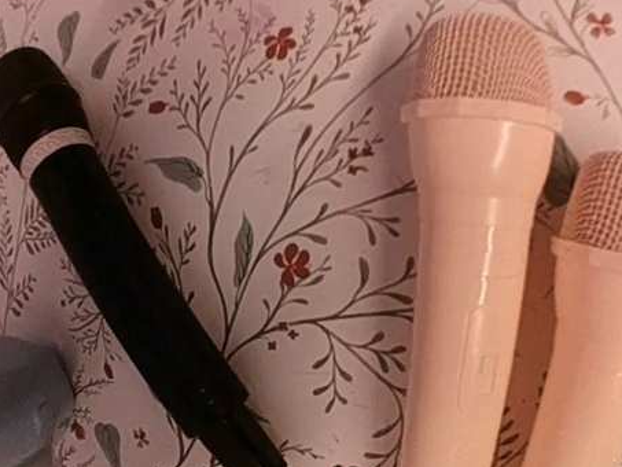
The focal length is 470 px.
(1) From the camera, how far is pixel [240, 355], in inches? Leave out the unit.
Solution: 7.6
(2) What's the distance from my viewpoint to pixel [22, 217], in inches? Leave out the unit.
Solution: 9.3
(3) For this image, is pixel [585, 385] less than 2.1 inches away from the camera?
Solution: no
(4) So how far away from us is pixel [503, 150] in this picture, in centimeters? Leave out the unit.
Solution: 11.5
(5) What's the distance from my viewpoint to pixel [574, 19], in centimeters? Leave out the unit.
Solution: 14.5
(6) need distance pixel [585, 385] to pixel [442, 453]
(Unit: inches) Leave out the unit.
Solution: 2.0
